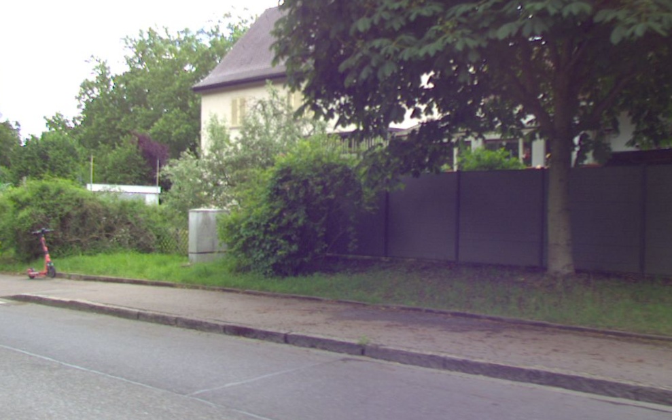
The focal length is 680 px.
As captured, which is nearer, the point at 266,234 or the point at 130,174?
the point at 266,234

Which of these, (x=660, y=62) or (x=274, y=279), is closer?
(x=660, y=62)

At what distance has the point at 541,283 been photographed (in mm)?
10903

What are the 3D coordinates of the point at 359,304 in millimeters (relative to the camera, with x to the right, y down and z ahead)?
(388, 1458, 10842)

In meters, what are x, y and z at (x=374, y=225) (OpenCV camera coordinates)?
(0.87, 0.36, 15.53)

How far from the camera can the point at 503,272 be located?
38.8ft

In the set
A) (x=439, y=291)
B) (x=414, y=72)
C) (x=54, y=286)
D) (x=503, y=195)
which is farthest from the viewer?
(x=54, y=286)

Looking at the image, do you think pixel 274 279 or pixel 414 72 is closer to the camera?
pixel 414 72

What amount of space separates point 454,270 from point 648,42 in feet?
17.3

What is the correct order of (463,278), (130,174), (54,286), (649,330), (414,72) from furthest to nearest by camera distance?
1. (130,174)
2. (54,286)
3. (463,278)
4. (414,72)
5. (649,330)

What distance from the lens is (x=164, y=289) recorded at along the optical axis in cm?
1396

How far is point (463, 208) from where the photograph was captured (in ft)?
45.9

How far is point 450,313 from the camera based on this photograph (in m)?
9.81

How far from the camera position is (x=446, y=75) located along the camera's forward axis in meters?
9.14

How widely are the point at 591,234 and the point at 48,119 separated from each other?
244ft

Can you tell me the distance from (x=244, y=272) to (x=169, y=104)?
60670mm

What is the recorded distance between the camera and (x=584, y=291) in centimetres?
1028

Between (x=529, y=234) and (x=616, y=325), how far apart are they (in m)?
4.79

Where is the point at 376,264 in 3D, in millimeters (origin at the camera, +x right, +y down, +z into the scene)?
(899, 1170, 15089)

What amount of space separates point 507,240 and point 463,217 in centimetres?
109

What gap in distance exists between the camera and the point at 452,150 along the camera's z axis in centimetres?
1240

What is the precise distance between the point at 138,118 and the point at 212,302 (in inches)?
2609

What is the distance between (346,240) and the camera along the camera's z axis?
15978 mm
